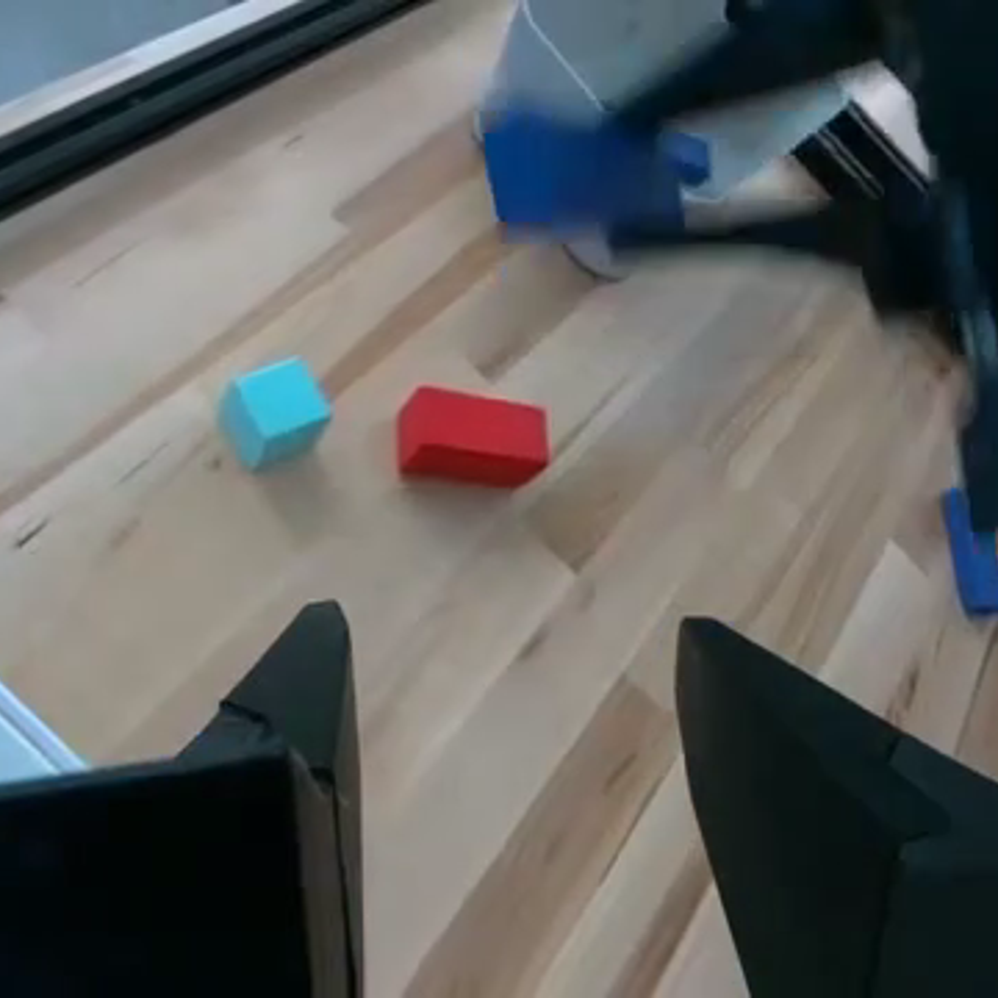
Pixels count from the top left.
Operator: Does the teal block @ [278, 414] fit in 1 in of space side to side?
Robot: nope
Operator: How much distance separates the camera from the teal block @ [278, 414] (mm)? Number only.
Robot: 348
